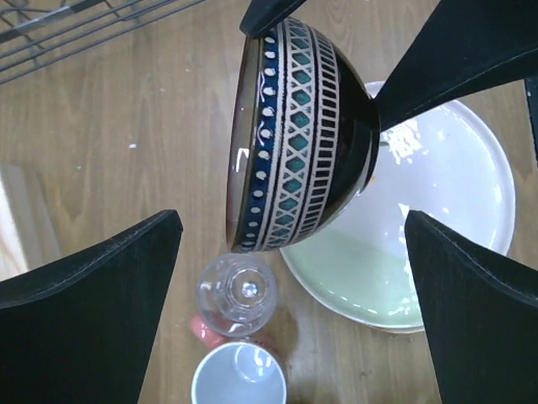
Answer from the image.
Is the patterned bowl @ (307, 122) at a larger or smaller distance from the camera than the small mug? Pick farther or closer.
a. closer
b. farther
a
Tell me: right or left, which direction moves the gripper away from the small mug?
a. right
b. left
a
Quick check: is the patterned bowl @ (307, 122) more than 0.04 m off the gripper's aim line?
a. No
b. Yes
a
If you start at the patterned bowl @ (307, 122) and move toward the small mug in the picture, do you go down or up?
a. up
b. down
b
